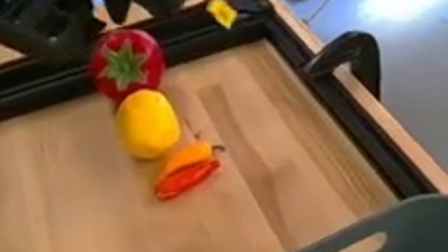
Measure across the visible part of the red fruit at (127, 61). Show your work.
Real size: about 6.6 cm
Endpoints: (91, 75), (160, 50)
Size in the image = sqrt((160 - 91)^2 + (75 - 50)^2) = 73 px
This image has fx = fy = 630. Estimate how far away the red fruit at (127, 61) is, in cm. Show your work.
Depth = focal length * real size / size in the image = 630 * 6.6 / 73 = 57.0 cm
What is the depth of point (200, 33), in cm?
64.7
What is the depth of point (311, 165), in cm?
50.8
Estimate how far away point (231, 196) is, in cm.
49.5
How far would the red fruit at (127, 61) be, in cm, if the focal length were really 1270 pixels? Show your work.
Depth = focal length * real size / size in the image = 1270 * 6.6 / 73 = 114.8 cm
